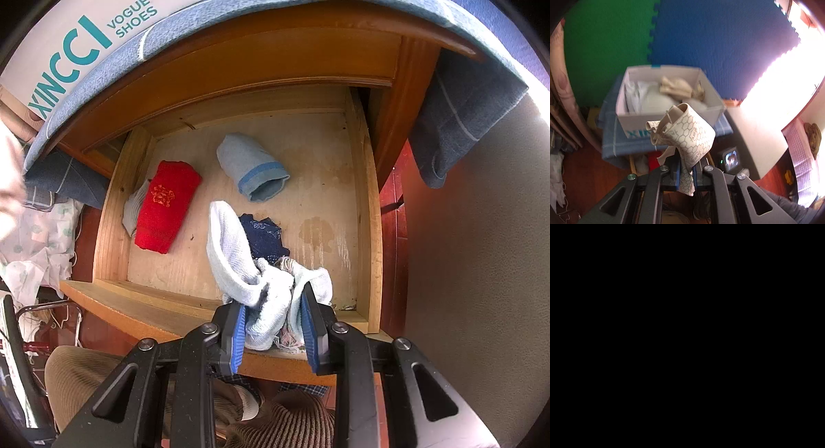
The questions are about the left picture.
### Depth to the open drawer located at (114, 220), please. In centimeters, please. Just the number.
26.0

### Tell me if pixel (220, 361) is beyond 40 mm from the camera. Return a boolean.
True

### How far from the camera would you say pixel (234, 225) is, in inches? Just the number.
3.9

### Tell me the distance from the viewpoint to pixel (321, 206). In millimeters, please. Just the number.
239

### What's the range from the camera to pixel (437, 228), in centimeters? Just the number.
23.3

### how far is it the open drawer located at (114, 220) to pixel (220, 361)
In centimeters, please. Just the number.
31.1

